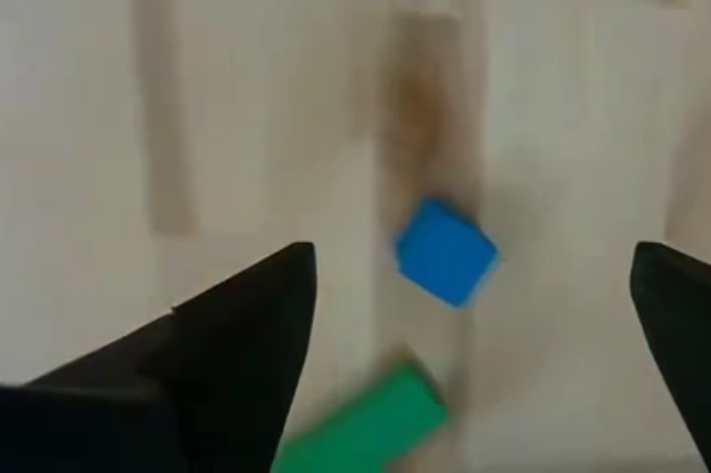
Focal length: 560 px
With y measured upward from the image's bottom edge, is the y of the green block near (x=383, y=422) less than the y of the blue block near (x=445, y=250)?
Yes
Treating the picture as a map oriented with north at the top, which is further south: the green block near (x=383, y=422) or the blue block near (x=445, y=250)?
The green block
